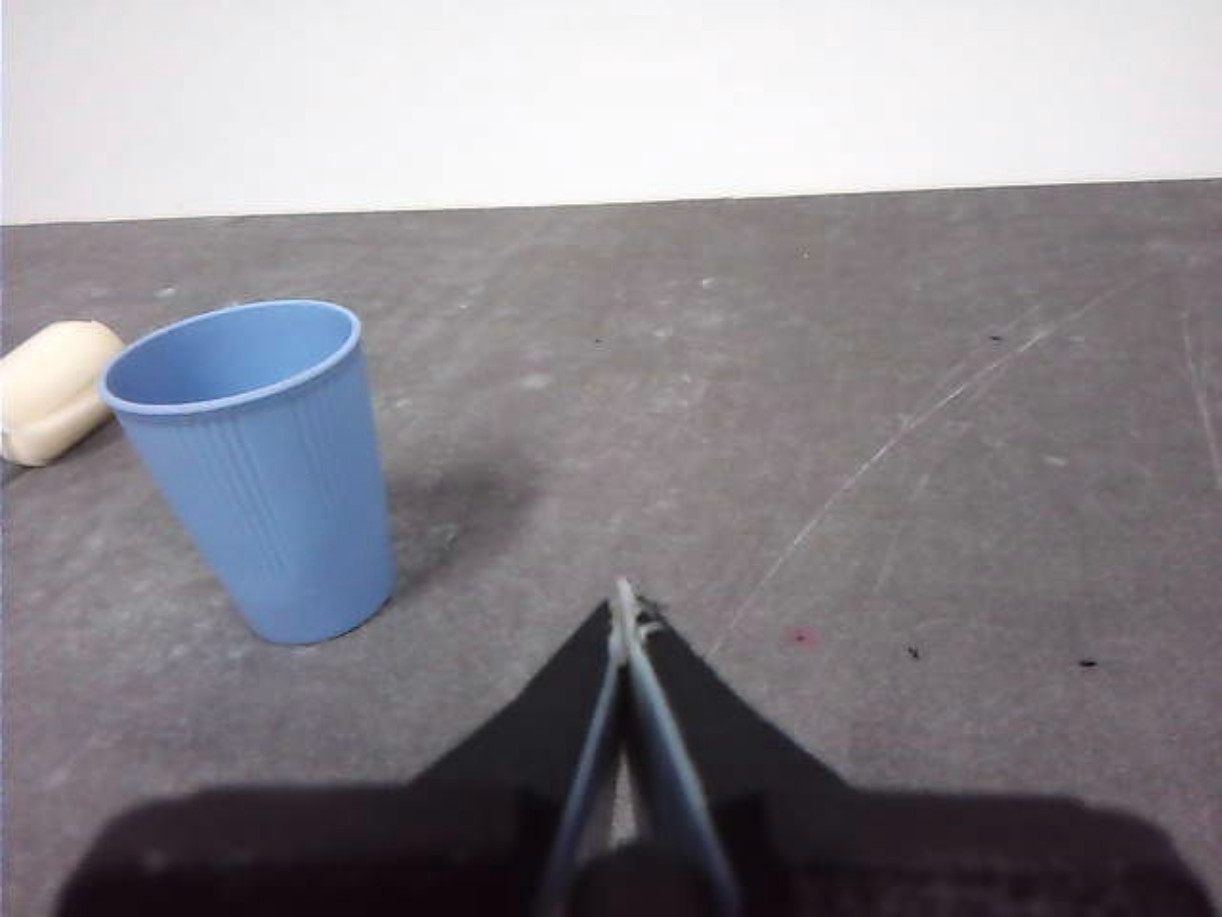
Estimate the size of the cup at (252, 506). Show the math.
Real span ≈ 12.3 cm
Endpoints: (222, 310), (273, 640)
Span in the image = √((273 - 222)² + (640 - 310)²) = 334 px
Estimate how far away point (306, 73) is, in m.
0.736
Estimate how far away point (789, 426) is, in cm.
41.0
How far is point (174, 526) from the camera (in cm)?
39.1
